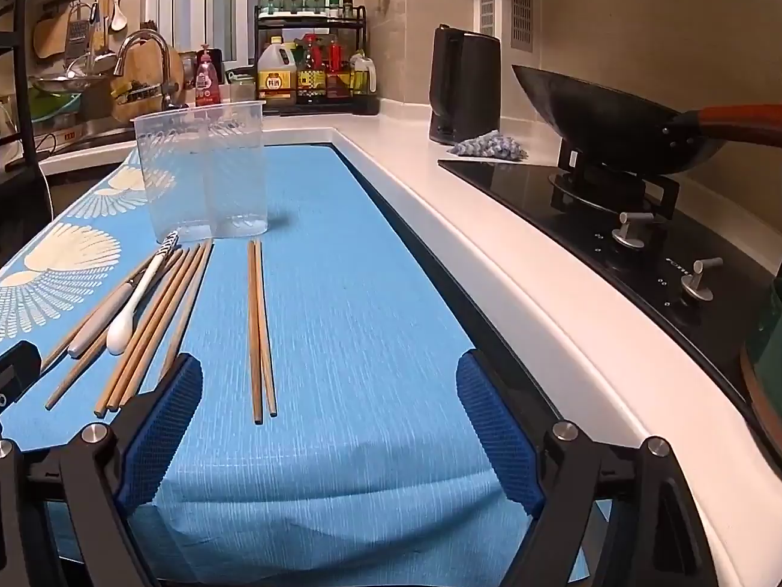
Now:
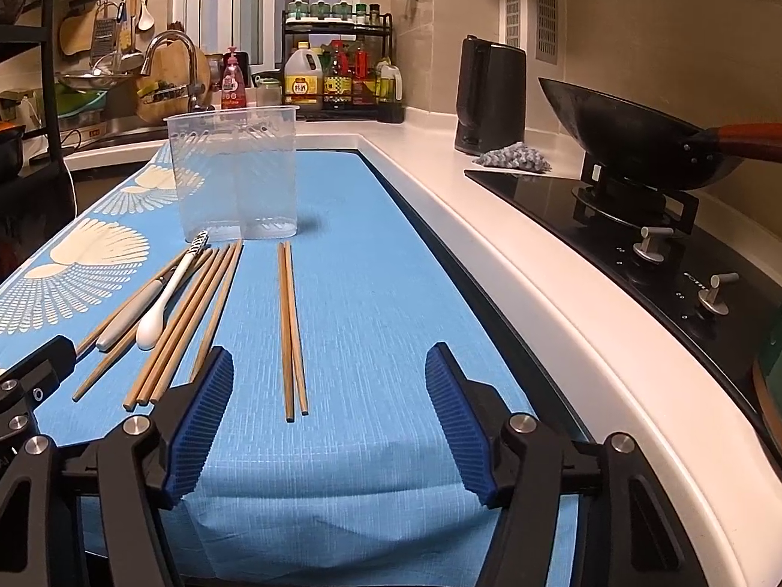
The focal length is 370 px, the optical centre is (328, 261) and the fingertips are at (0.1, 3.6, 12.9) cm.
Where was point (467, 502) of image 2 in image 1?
[444, 502]
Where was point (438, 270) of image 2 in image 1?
[412, 263]
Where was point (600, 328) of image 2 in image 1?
[579, 318]
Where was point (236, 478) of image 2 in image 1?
[206, 483]
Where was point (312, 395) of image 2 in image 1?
[281, 396]
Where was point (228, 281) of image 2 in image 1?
[197, 281]
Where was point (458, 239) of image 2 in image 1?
[433, 232]
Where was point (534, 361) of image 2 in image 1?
[509, 351]
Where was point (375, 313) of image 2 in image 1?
[346, 309]
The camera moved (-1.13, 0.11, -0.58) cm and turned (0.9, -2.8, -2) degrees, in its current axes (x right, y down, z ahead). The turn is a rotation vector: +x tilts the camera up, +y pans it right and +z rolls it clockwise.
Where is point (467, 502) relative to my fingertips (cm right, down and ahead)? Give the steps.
In image 1: (444, 502)
Lens distortion: too large to triangulate
Depth by eye ≈ 16.8 cm
Right of the camera ≈ 8.0 cm
Down from the camera ≈ 13.8 cm
Offset = (right, down, depth) - fingertips = (8.0, 13.8, 16.8) - (0.1, 3.6, 12.9) = (7.9, 10.2, 3.9) cm
Between the fingers? no
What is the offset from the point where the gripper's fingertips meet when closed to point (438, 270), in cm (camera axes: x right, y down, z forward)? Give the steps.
In image 1: (412, 263)
Lens distortion: small
With the camera's turn undone = (412, 263) rotated by (-0.9, 2.8, 2) degrees = (431, 272)
Shift in x = 431 - 438 = -7 px, too small to triangulate
Depth by eye ≈ 36.7 cm
Right of the camera ≈ 11.3 cm
Down from the camera ≈ 0.9 cm
Offset = (right, down, depth) - fingertips = (11.3, 0.9, 36.7) - (0.1, 3.6, 12.9) = (11.2, -2.7, 23.8) cm
Between the fingers? no
